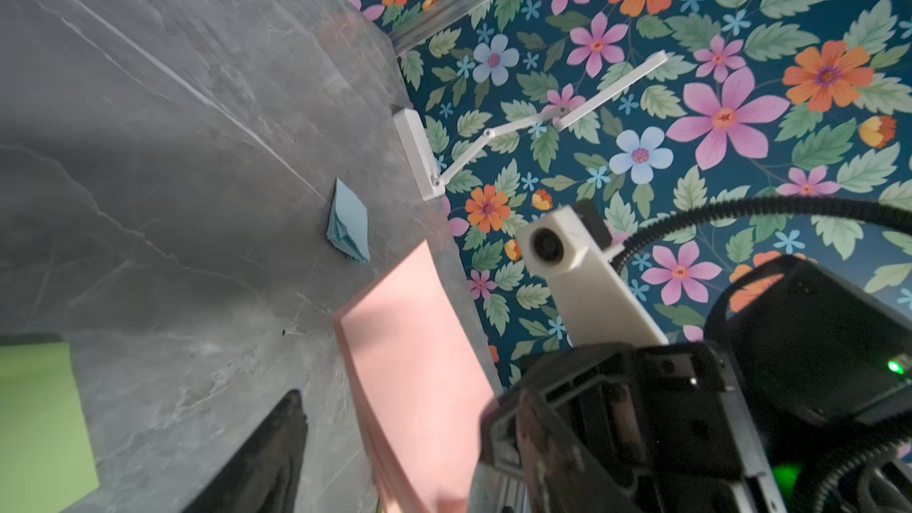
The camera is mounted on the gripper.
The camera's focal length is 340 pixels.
**Question:** What distance along the pointing axis separates the jaws from the green page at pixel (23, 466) (inches)?
**Answer:** 0.2 in.

**Question:** which way to nudge the arm for the green page, left or right
A) left B) right
**Answer:** A) left

**Question:** In the eye-in-hand camera, how far vertically is the green page from the gripper's approach line?
A) up by 1.6 in B) down by 1.6 in
**Answer:** B) down by 1.6 in

